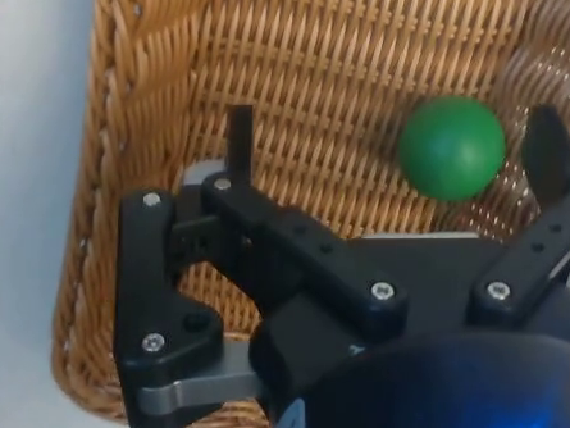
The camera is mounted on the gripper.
Depth of the point at x=37, y=400 from the viewer? No need to be exact. Answer in a sentence.
Answer: It's 453 mm away.
I need to know which is nearer the camera, the point at x=21, y=3 or the point at x=513, y=401. Tell me briefly.
Answer: Closer: the point at x=513, y=401
Estimate depth: the point at x=419, y=17. No need to be exact. Tell me briefly.
Answer: 314 mm from the camera.
